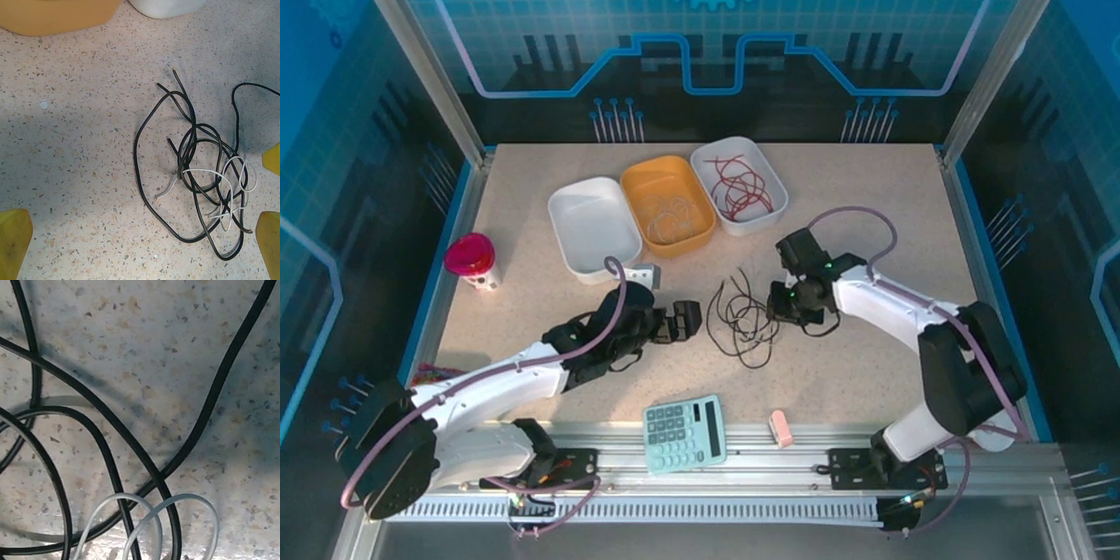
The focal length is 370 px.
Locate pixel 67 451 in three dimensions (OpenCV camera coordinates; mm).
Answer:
(-28, 12, 141)

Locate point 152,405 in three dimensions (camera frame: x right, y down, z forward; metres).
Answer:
(0.004, -0.005, 0.129)

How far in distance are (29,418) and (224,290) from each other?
0.082 meters

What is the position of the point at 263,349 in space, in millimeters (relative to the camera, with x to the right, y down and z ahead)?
(38, -22, 117)

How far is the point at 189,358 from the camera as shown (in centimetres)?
12.3

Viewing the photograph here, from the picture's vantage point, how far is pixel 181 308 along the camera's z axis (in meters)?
0.122

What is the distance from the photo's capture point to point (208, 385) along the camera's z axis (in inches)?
4.85

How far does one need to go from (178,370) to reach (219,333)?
1.7 cm

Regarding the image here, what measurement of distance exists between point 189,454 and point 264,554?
44 mm

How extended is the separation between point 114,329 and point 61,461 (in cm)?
5.4

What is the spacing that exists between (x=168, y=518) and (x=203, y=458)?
27 mm

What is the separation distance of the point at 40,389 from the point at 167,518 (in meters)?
0.068

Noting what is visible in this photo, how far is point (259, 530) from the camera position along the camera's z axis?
0.126m

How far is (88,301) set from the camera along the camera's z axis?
12.9 centimetres

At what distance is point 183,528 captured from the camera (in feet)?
0.437

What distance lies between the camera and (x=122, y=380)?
13.0 cm

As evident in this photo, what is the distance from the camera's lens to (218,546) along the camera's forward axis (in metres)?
0.131

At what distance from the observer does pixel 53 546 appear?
14.4 cm

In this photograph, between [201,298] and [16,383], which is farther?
[16,383]
